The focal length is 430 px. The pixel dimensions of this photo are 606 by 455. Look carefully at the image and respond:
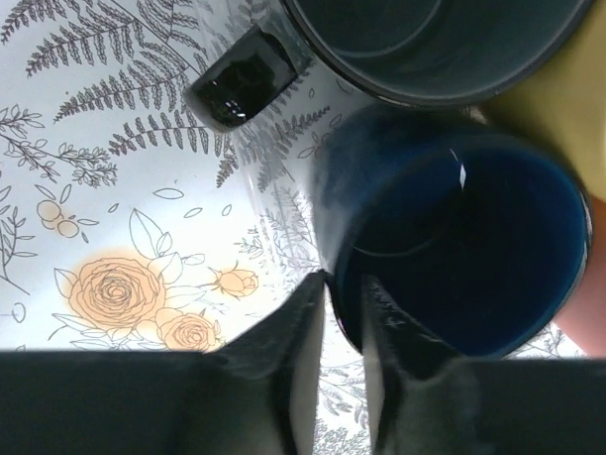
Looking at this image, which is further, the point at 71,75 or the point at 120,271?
the point at 120,271

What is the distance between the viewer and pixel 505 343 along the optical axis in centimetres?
15.2

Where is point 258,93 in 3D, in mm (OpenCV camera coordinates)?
(-11, -34, 109)

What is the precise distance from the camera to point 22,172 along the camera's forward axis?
18.6cm

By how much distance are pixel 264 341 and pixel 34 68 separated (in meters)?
0.151

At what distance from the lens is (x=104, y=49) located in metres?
0.171

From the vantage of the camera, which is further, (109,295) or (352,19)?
(109,295)

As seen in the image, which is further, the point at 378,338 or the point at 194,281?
the point at 194,281

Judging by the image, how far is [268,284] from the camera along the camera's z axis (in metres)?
0.224

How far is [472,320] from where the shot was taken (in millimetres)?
167

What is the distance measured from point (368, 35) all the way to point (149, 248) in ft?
0.448

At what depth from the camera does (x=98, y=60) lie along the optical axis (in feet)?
0.567

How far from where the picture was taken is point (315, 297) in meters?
0.115

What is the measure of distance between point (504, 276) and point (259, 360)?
5.13 inches

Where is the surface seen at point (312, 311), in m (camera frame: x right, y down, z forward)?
(0.003, 0.021, 0.105)

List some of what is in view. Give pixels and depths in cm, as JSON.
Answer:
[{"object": "navy mug", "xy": [480, 244], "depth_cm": 18.5}]

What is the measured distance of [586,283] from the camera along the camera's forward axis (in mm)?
147
